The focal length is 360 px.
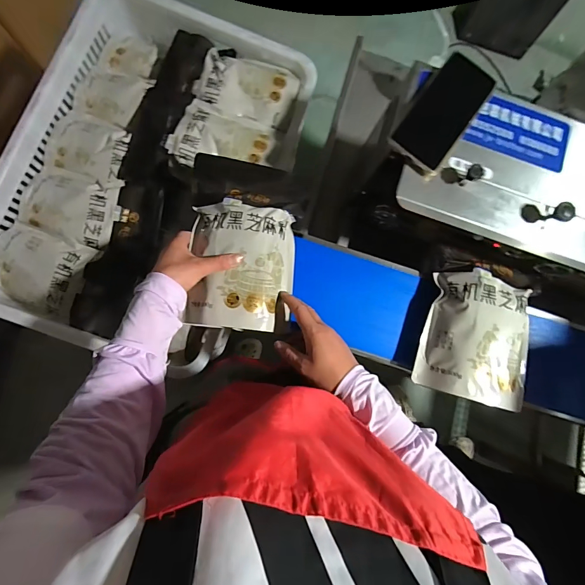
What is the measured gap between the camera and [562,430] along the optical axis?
1.095 metres

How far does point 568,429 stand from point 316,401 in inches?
44.83

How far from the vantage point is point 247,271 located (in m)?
0.473

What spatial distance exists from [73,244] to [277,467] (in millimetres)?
546

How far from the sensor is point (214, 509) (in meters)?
0.196

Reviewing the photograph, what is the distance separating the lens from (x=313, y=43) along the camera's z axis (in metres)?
1.508

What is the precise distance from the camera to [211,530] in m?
0.186

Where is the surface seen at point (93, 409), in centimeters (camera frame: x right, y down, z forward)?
(-18.9, 11.1, 34.0)

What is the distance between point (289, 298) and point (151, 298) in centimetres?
17.0

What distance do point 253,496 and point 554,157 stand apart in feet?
1.827

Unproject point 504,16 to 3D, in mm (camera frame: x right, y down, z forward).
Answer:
(940, -1220, 1585)

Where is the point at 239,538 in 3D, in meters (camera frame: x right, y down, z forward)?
(-0.027, 0.125, 0.182)

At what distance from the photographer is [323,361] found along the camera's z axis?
16.40 inches

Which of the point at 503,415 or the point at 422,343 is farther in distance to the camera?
the point at 503,415

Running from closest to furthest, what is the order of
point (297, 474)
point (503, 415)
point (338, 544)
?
point (338, 544)
point (297, 474)
point (503, 415)

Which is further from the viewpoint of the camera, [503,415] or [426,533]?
[503,415]

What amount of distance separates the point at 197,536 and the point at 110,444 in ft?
0.640

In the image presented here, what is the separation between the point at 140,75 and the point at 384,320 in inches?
24.31

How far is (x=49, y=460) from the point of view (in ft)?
1.021

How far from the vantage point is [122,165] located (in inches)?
24.26

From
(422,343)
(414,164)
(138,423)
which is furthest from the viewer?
(422,343)

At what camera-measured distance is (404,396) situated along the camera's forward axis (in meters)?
1.369

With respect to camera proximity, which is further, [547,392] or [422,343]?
[547,392]
